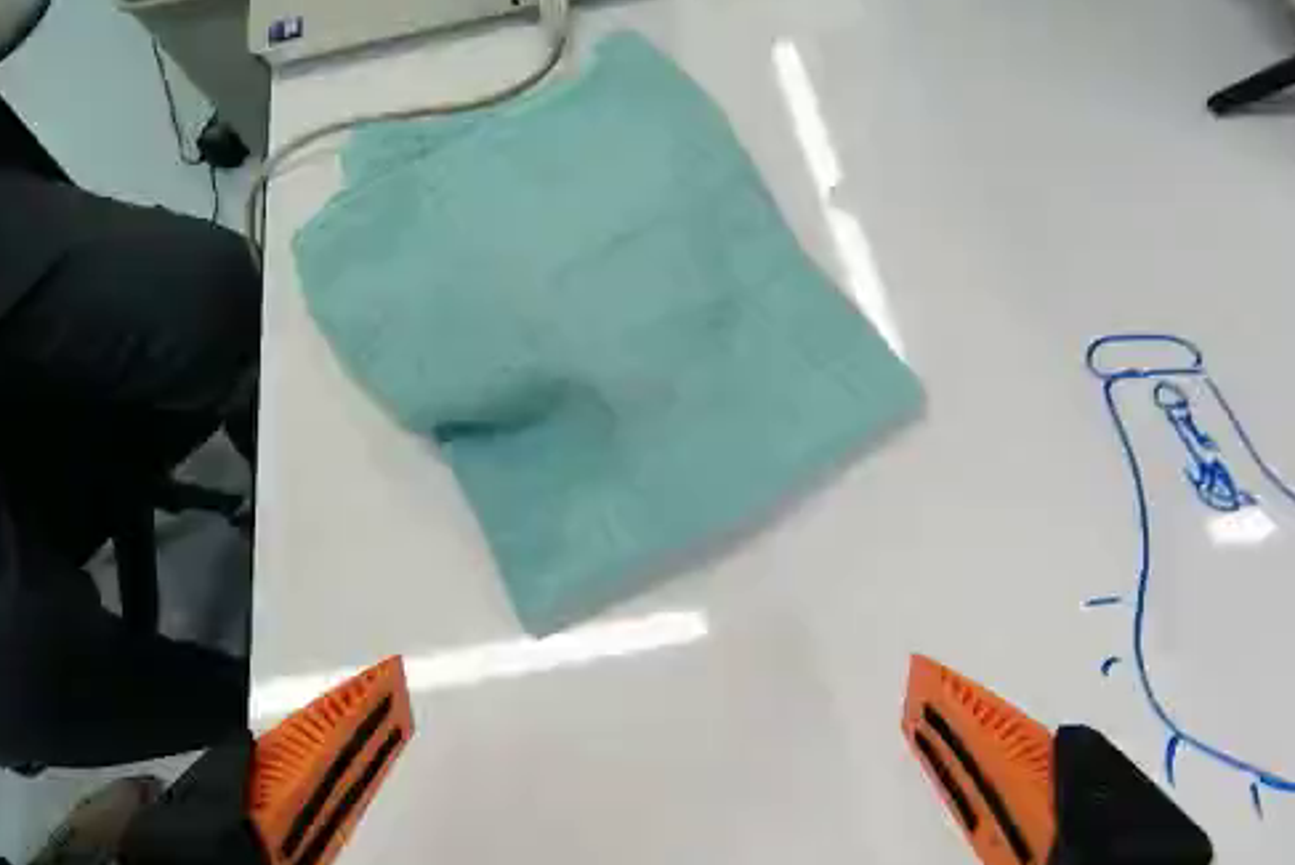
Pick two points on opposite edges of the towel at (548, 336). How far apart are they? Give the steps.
True size ≈ 17.3 cm
Edge pixels: (414, 431), (764, 184)
Size in pixels = √((764 − 414)² + (431 − 184)²) = 428 px
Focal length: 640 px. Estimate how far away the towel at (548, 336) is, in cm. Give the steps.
Distance from the camera = focal length × true size ÷ size in pixels = 640 × 17.3 ÷ 428 = 25.9 cm
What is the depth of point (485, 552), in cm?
23.7
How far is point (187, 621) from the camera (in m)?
1.06
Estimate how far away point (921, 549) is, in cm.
22.7
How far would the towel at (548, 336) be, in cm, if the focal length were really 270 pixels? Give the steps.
Distance from the camera = focal length × true size ÷ size in pixels = 270 × 17.3 ÷ 428 = 10.9 cm
